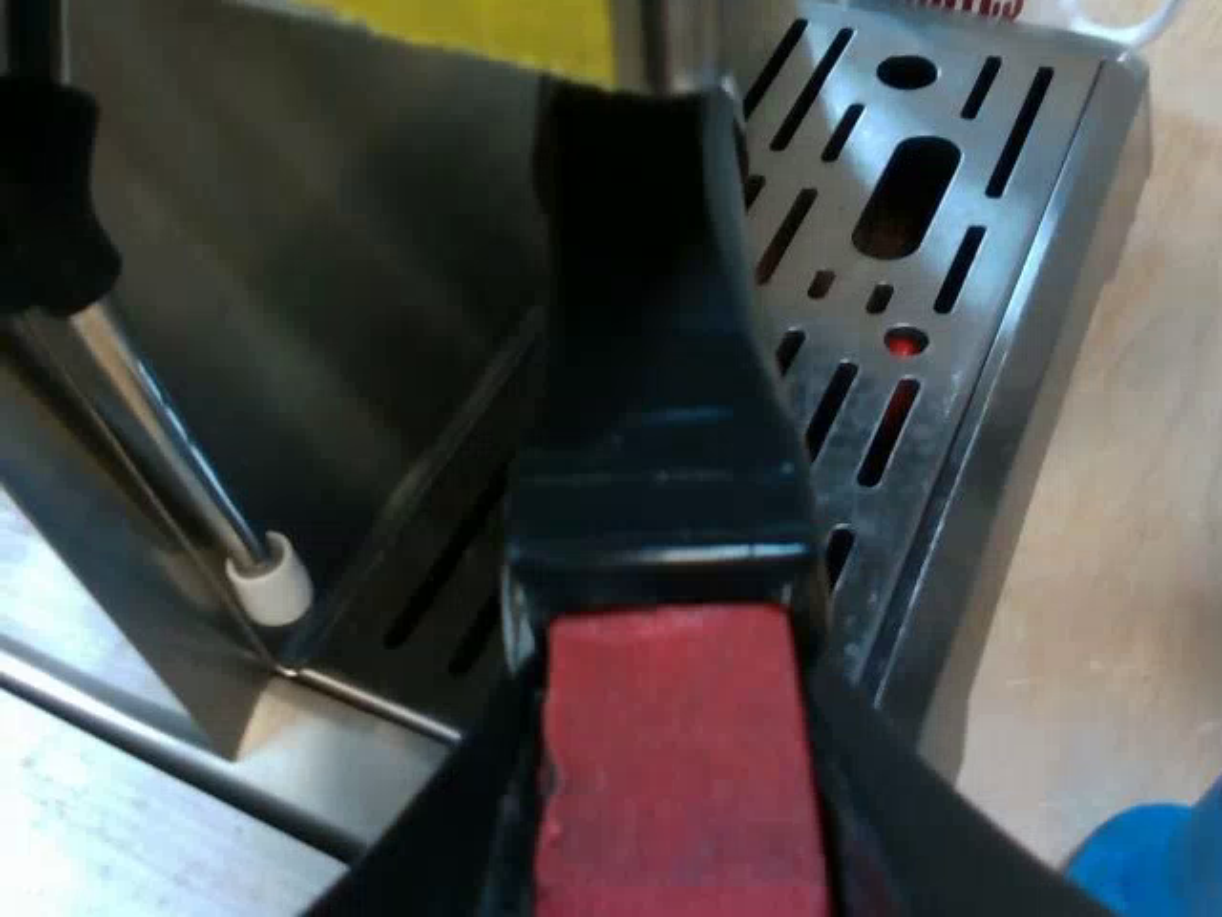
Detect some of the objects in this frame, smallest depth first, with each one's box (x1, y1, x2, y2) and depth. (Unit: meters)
1. silver espresso machine: [0, 0, 1151, 860]; 0.214 m
2. blue plastic object: [1067, 779, 1222, 917]; 0.236 m

